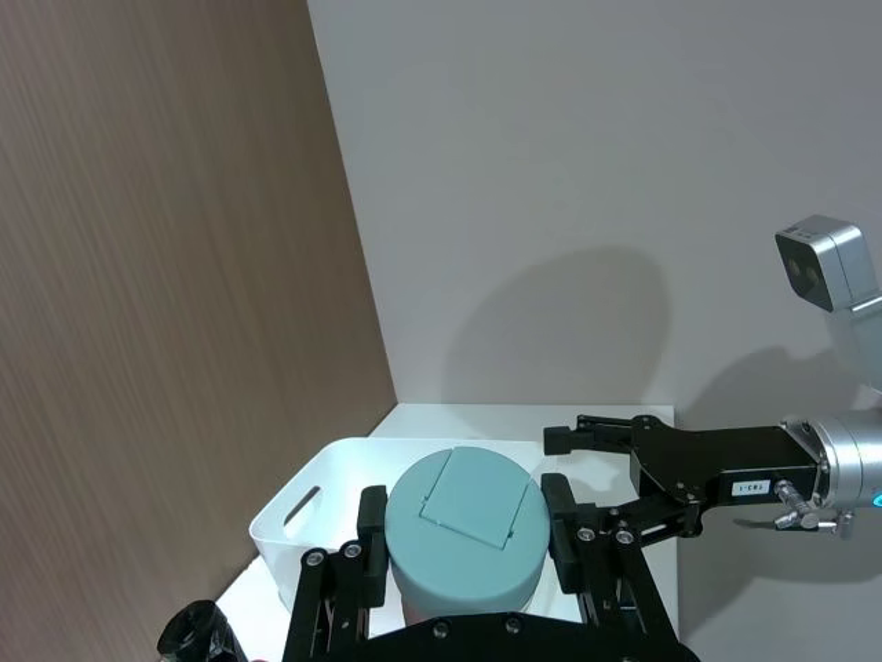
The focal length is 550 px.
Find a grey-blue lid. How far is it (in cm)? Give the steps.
Pixel: (462, 530)
Endpoints: (386, 541), (547, 520)
Size in pixels = sqrt((547 - 386)^2 + (541 - 520)^2) = 162 px
Real size: about 4.9 cm
Distance = focal length * real size / size in pixels = 550 * 4.9 / 162 = 16.6 cm
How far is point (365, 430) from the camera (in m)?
0.925
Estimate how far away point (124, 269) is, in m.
0.541
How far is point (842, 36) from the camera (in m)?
0.614
